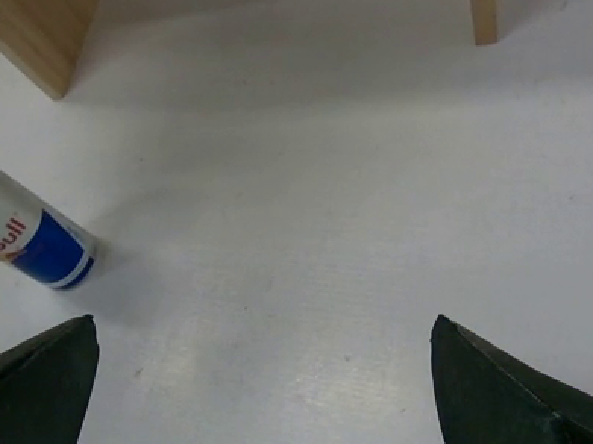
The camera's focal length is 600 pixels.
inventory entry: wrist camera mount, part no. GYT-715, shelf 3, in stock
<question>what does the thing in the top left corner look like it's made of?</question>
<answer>light wood</answer>
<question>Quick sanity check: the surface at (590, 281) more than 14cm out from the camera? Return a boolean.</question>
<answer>True</answer>
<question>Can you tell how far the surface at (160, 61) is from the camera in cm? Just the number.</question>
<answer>53.6</answer>
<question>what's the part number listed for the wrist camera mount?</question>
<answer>GYT-715</answer>
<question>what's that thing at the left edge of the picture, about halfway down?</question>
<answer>it's a red bull can, partly cut off by the edge of the photo.</answer>
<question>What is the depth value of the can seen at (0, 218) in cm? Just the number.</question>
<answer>37.7</answer>
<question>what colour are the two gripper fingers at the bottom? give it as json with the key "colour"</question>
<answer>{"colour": "black"}</answer>
